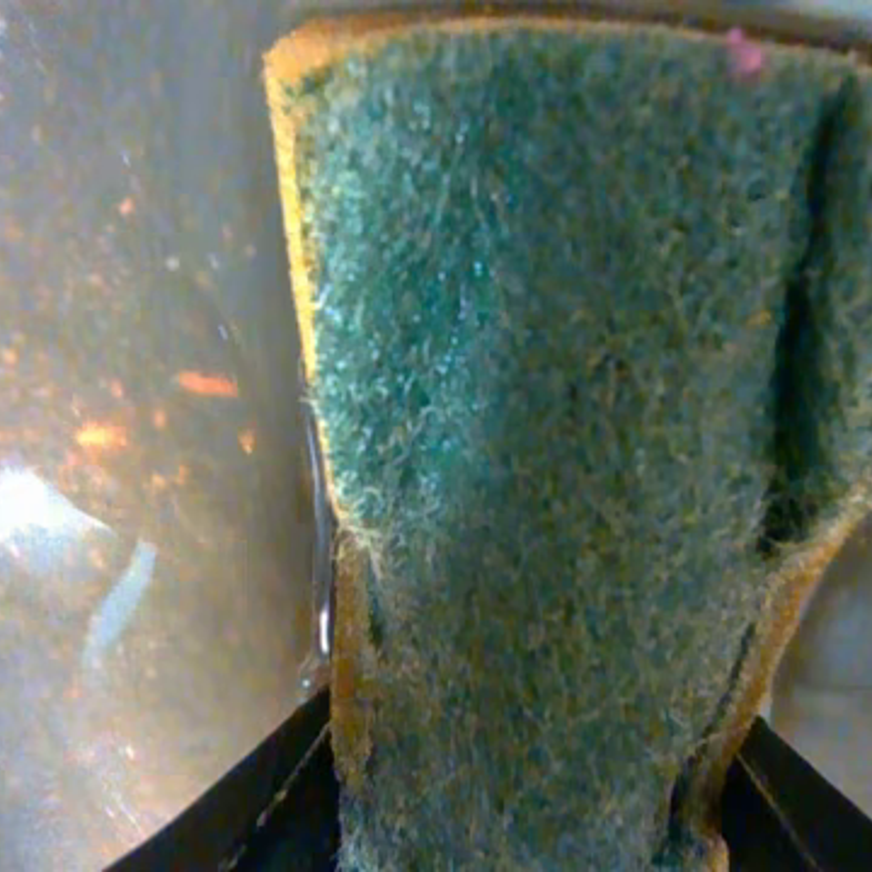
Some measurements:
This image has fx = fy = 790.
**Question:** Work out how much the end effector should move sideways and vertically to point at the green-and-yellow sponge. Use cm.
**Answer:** right 1.0; up 5.9

